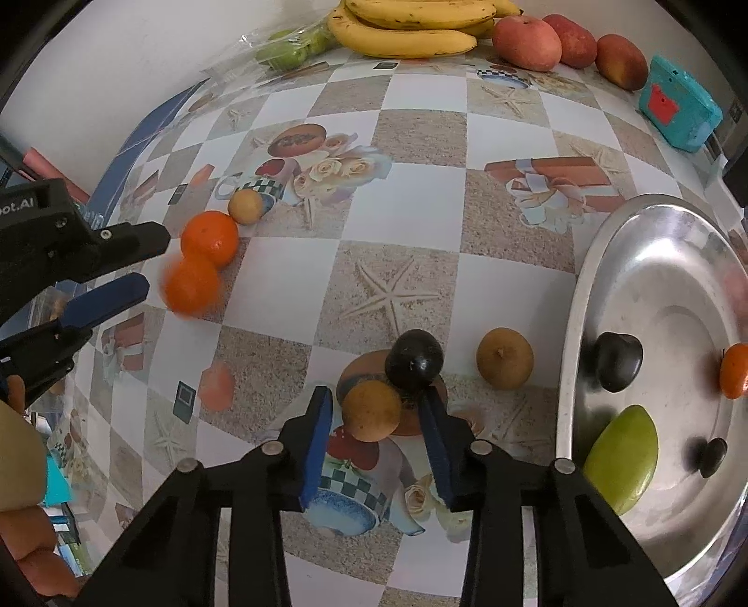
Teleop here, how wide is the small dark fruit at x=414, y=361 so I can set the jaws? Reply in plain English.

About 22 millimetres.

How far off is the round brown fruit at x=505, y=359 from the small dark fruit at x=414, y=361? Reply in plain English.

I get 37 millimetres.

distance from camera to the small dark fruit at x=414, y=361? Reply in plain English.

Close to 113 millimetres.

